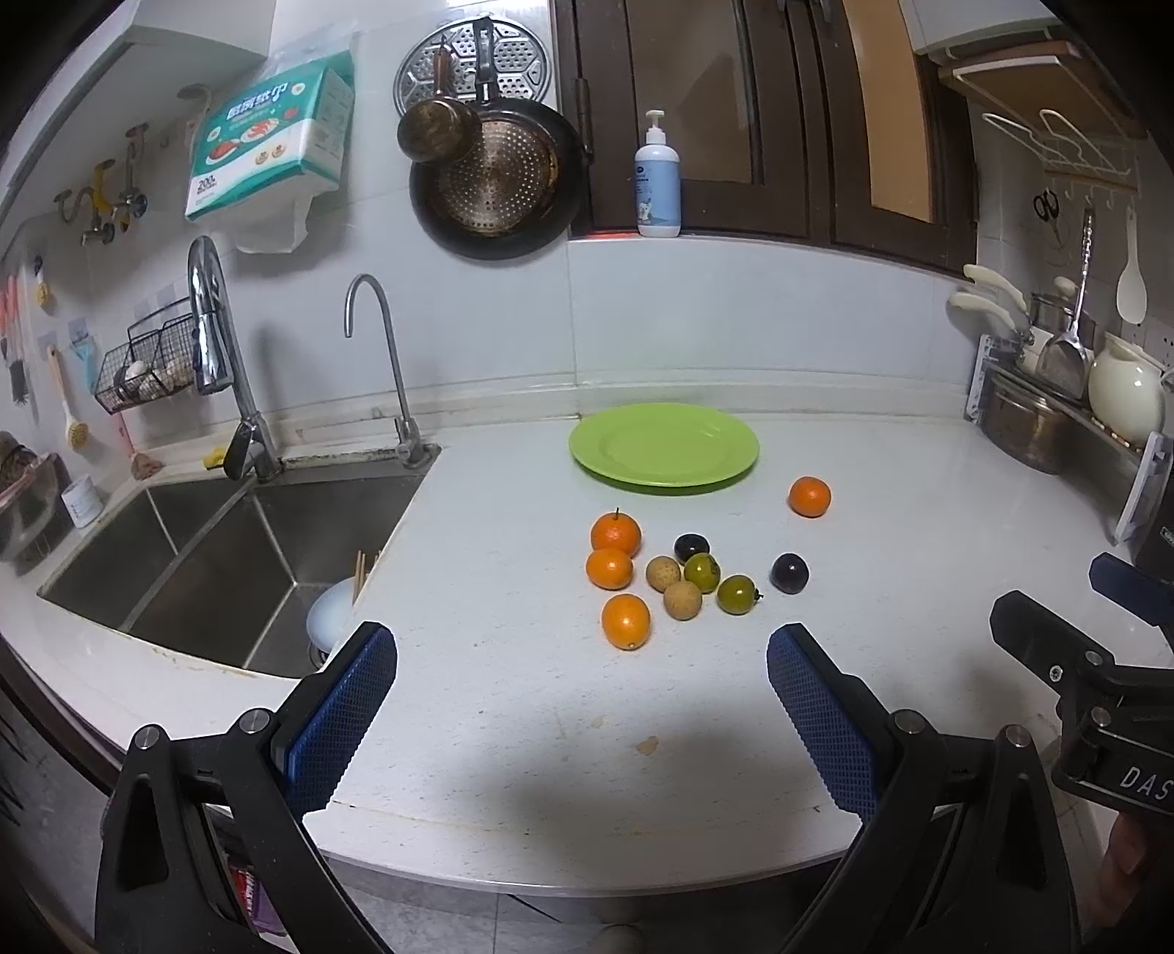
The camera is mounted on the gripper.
Measured horizontally, which side edge of the photo is a longer distance from the dark fruit at (789, 574): left or right?
1: right
2: left
2
Taking the top-left corner as the origin, which would have the maximum y pixel coordinate, the dark fruit at (789, 574) or the soap bottle at (658, 164)?
1: the dark fruit
2: the soap bottle
1
A graduated filter darkens the photo progressively toward its top edge. Which of the dark fruit at (789, 574) or the soap bottle at (658, 164) gets darkened more?
1: the soap bottle
2: the dark fruit
1
